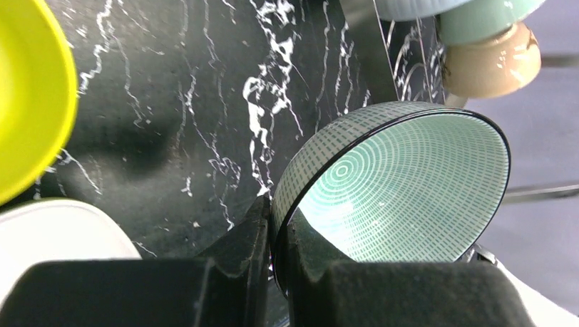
(1) Estimate the camera's range to the spot at pixel (558, 127).
Solution: about 59.7 cm
(2) I want to know how far the spot at pixel (467, 67) is from the camera.
Solution: about 40.0 cm
(3) If you measured from the camera, would the spot at pixel (272, 84) or the spot at pixel (351, 105) be closer?
Solution: the spot at pixel (272, 84)
(4) How far is the spot at pixel (400, 190) from me, looking through this camera?
Solution: about 17.2 cm
(5) What's the range from the camera to the spot at pixel (19, 49)?
Solution: about 13.4 cm
